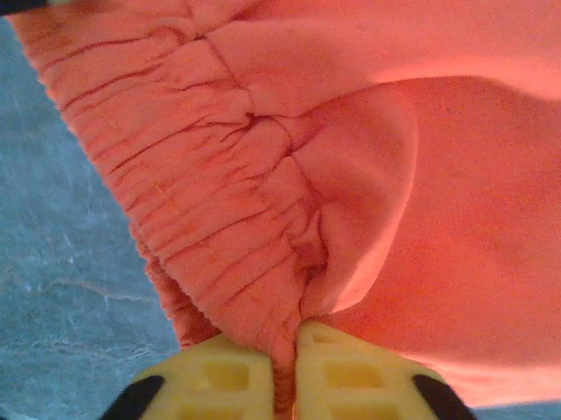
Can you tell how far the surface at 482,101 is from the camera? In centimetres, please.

11.3 centimetres

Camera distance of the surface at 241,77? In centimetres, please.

10.7 centimetres

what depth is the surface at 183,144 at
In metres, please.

0.095 metres

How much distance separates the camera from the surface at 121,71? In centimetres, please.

9.5 centimetres

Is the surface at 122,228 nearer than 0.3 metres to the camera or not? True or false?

true

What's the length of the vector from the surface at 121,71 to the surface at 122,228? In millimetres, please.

126 millimetres

